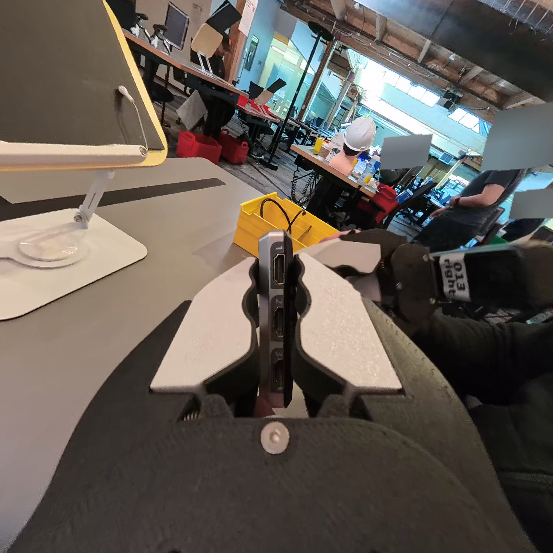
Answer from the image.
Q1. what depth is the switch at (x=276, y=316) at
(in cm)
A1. 11.5 cm

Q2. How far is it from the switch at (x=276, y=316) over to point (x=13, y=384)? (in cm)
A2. 29.5 cm

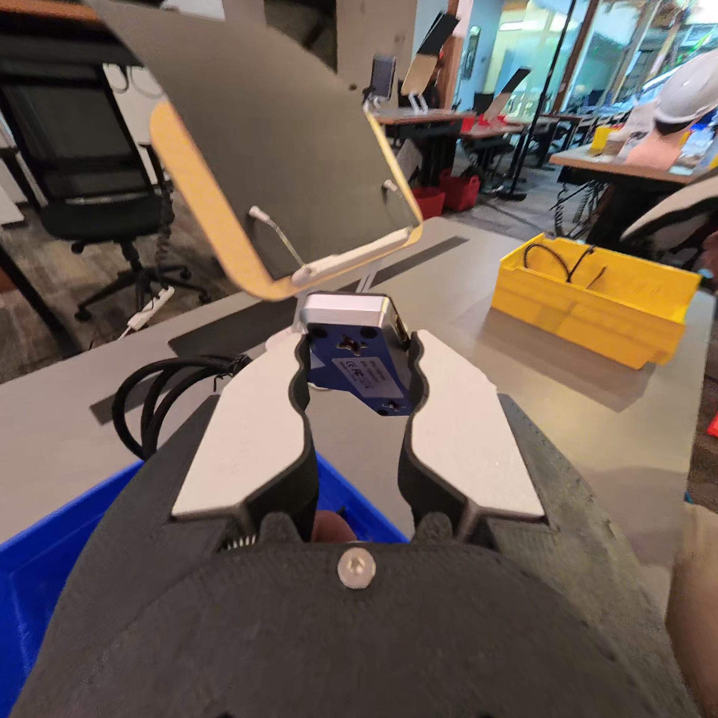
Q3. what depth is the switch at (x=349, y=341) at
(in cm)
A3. 13.0 cm

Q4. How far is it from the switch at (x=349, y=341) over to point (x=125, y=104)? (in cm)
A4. 404.7 cm

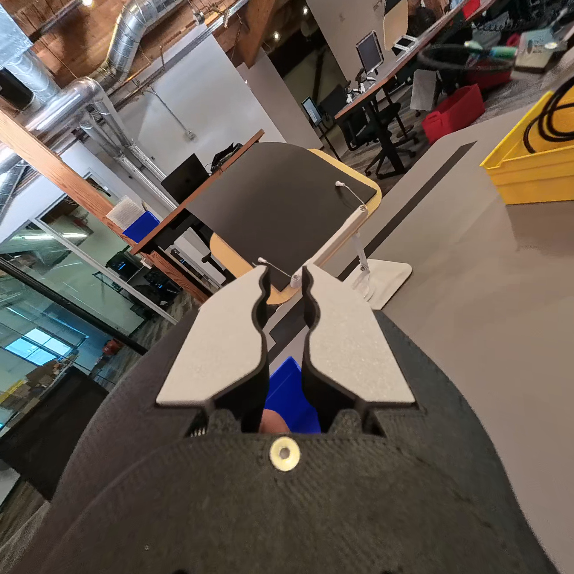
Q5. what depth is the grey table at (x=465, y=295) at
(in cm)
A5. 40.0 cm

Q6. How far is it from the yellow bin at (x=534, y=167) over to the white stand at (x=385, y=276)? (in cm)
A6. 29.4 cm

